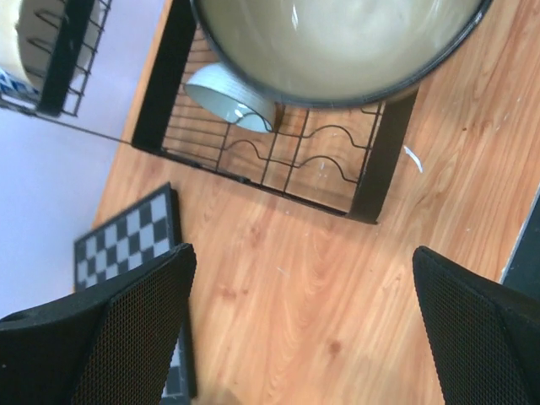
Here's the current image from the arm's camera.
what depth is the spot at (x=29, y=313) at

8.0 cm or so.

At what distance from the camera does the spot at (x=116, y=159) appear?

About 74.3 cm from the camera.

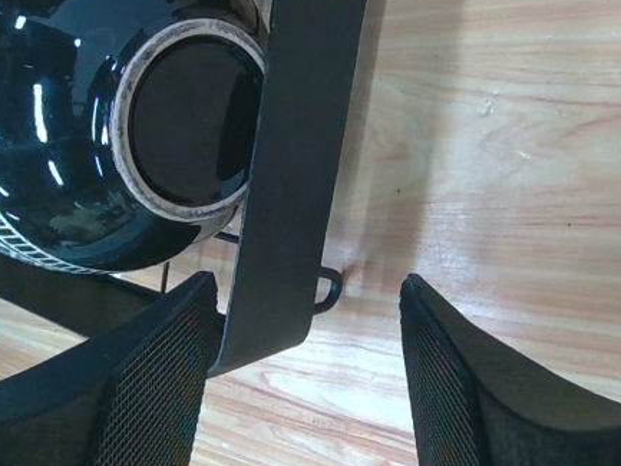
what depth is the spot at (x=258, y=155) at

16.9 cm or so.

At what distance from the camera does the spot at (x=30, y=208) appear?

About 15.3 cm from the camera.

